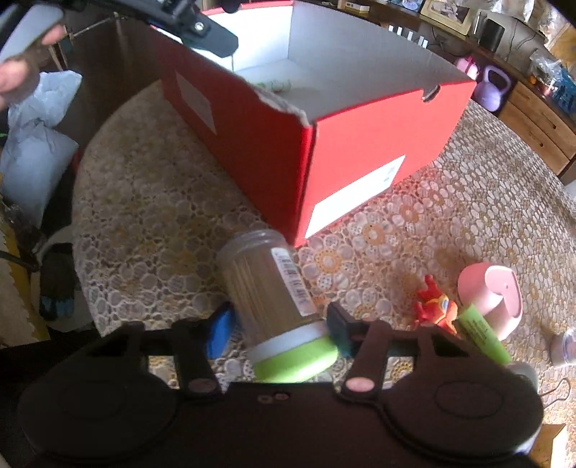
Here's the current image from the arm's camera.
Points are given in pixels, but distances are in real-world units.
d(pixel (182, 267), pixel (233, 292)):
63 millimeters
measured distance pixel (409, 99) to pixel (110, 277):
232 millimeters
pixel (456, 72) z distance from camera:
172 millimeters
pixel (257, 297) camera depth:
121 millimeters
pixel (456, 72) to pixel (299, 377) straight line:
277 millimeters
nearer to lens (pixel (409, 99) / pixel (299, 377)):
Pixel (299, 377)
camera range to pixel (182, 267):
179 millimeters
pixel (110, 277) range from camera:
170 millimeters
